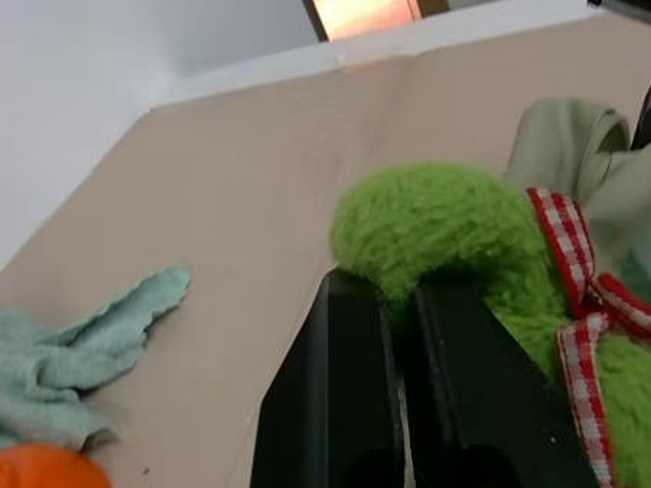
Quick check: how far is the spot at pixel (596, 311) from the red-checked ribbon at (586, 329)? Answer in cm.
0.8 cm
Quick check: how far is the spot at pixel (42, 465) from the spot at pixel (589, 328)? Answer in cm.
31.9 cm
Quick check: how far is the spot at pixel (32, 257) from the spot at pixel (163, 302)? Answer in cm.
24.8 cm
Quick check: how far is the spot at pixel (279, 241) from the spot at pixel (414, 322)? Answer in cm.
35.8 cm
